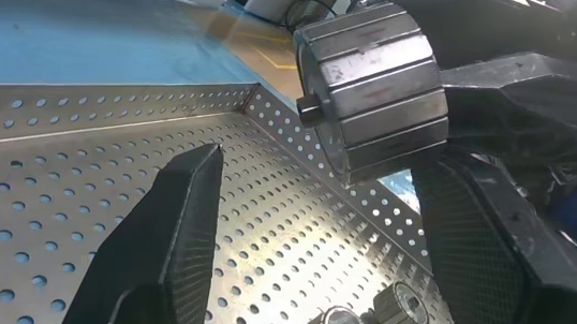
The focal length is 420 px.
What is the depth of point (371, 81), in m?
0.08
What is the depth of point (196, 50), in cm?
55.9
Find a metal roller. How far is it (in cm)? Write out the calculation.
Position in the image: (374, 105)
Opposite edges: (345, 15), (392, 171)
Span in the image = √((392 − 345)² + (171 − 15)²) = 163 px
Physical span ≈ 3.3 cm
Distance from the camera = focal length × physical span ÷ span in the image = 420 × 3.3 ÷ 163 = 8.5 cm
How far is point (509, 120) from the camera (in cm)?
8.4
